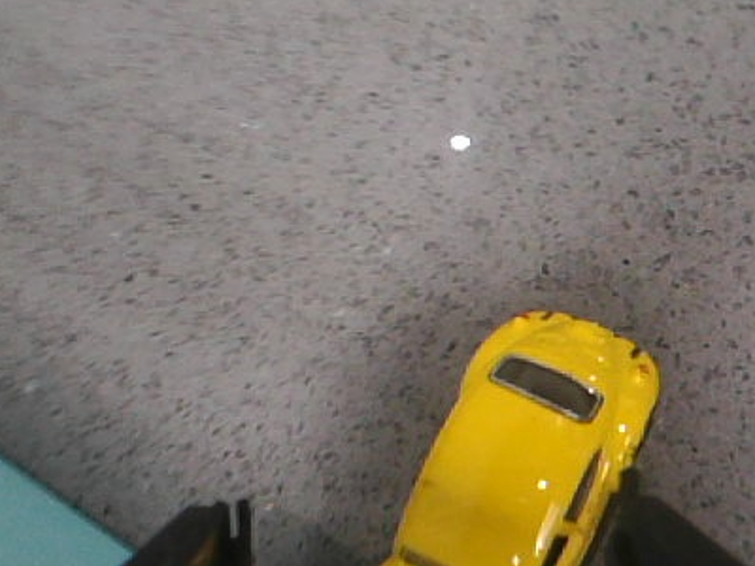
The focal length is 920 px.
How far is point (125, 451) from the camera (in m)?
0.288
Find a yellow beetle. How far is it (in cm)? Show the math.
Pixel: (542, 434)
Opposite edges: (420, 479), (584, 556)
Size in pixels = √((584 − 420)² + (556 − 479)²) = 181 px
Actual size ≈ 4.1 cm
Distance = focal length × actual size ÷ size in pixels = 920 × 4.1 ÷ 181 = 20.8 cm
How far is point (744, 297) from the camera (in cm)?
23.3
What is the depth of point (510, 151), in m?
0.261
